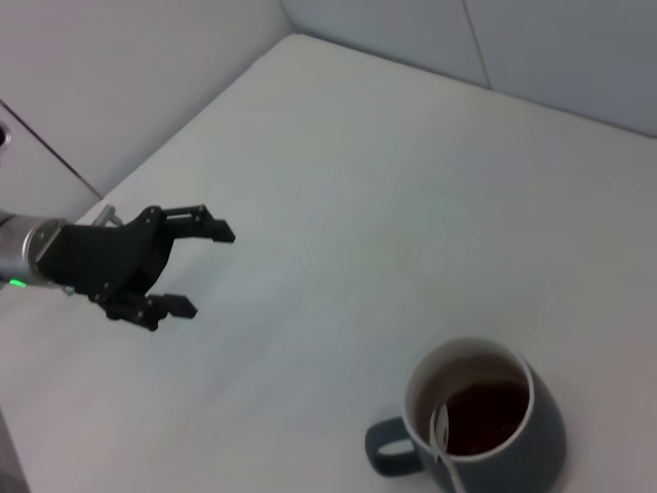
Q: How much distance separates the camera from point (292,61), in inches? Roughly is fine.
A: about 35 inches
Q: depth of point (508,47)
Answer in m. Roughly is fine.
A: about 0.58 metres
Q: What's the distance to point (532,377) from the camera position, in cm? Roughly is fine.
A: about 35 centimetres
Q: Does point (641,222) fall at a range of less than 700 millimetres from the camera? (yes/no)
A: yes
